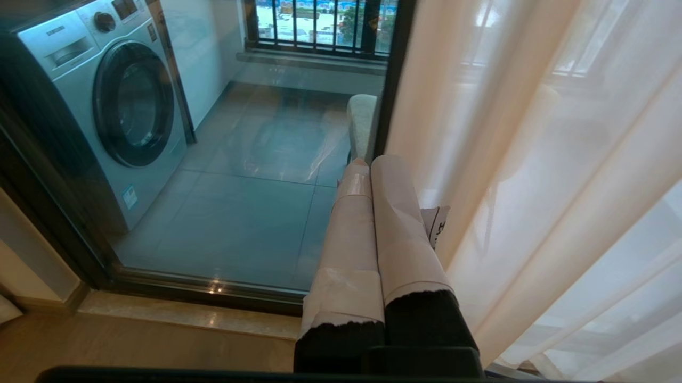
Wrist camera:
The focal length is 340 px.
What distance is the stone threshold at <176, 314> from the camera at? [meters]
1.217

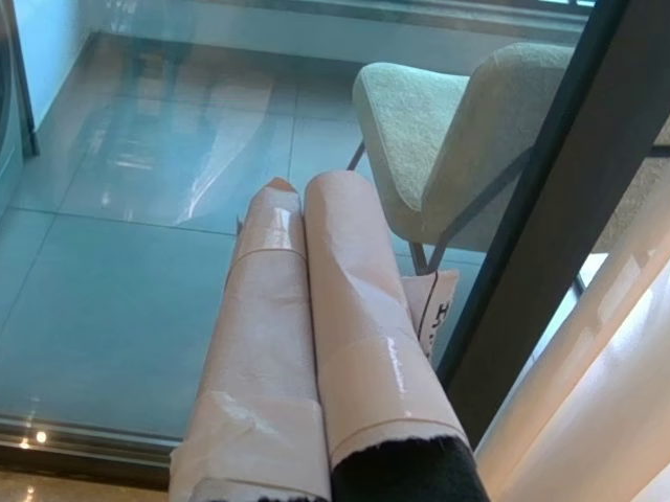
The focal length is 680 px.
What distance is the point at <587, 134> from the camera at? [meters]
0.706

